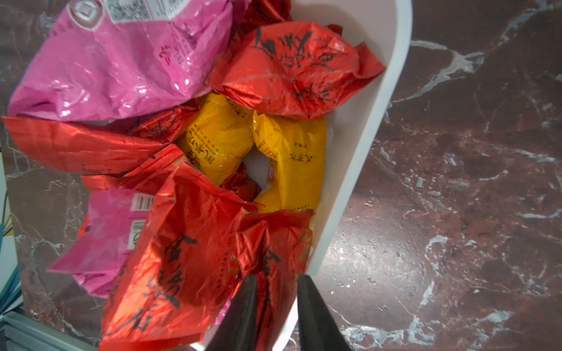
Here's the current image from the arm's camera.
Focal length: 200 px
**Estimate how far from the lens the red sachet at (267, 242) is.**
~91 mm

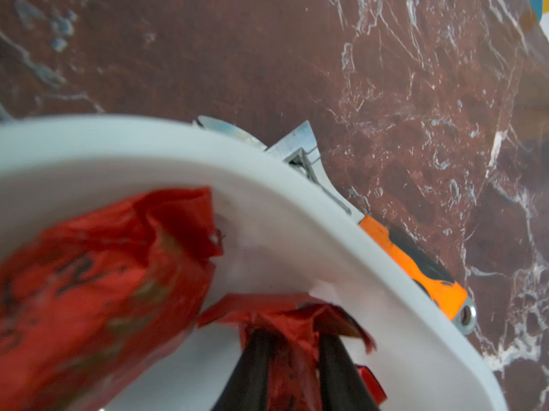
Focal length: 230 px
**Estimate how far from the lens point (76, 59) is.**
~89 mm

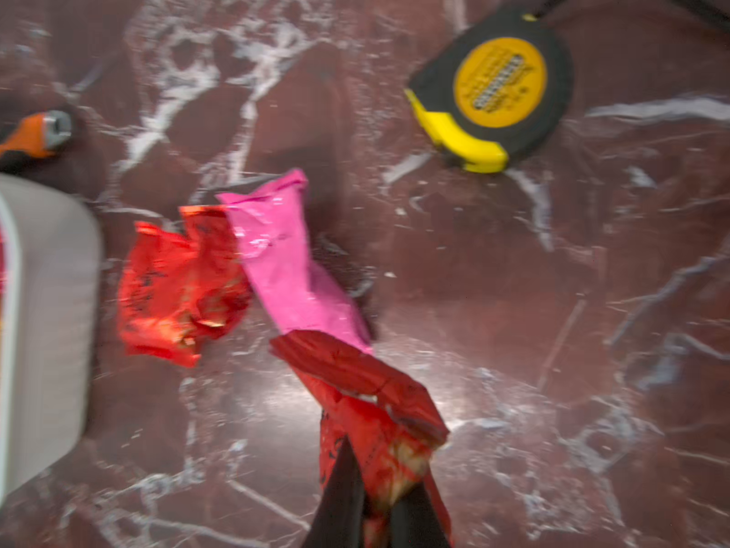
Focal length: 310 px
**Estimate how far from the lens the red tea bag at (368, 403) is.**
~86 mm

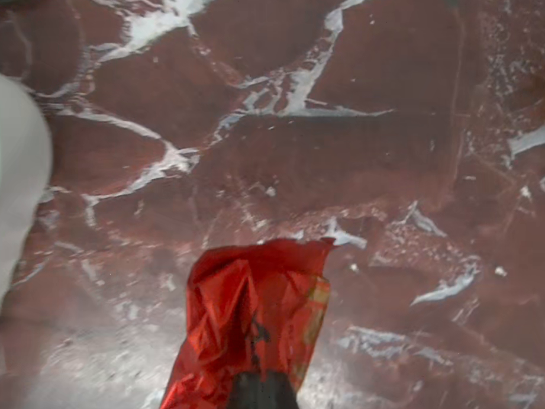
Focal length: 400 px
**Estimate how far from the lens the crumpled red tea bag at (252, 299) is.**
~95 mm

